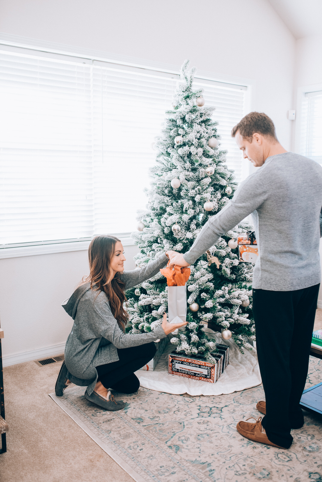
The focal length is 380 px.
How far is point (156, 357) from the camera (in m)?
2.797
